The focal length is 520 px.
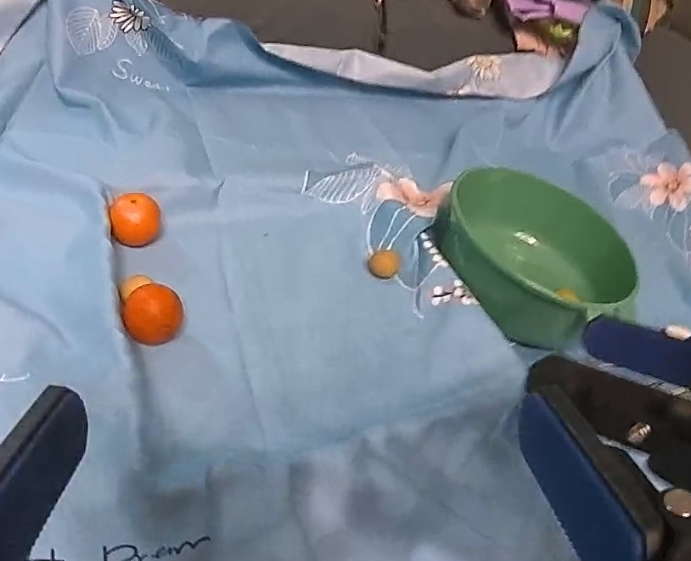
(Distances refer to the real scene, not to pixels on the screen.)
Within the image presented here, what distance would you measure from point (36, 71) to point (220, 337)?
437 mm

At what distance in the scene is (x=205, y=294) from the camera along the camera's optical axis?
396 mm

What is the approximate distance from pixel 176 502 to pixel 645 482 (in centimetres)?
23.5

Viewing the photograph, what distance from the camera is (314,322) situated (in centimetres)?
40.8

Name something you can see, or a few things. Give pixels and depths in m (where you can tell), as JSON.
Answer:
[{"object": "yellow fruit", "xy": [566, 294]}, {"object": "small pale fruit", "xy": [133, 284], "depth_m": 0.352}, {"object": "tabletop", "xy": [307, 537], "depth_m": 0.261}, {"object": "green bowl", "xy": [486, 232]}, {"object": "blue floral cloth", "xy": [272, 163], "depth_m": 0.536}, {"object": "small tan fruit", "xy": [383, 264], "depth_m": 0.458}]

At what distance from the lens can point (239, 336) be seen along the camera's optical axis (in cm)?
37.6

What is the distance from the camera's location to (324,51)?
2.358 feet

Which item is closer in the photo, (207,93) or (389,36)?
(207,93)

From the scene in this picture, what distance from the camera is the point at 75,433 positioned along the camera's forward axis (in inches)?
3.81

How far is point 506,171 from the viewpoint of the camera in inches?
20.66

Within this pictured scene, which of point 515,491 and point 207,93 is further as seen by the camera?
point 207,93

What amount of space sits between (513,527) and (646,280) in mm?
465

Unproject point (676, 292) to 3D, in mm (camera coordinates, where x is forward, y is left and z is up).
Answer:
(617, -459, -24)

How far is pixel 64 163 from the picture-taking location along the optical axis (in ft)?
1.46

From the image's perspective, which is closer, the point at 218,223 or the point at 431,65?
the point at 218,223

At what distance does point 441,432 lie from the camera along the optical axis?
12.79 inches

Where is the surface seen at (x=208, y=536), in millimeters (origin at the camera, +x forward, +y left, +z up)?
(238, 68, -133)

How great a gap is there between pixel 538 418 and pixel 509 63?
0.83 metres
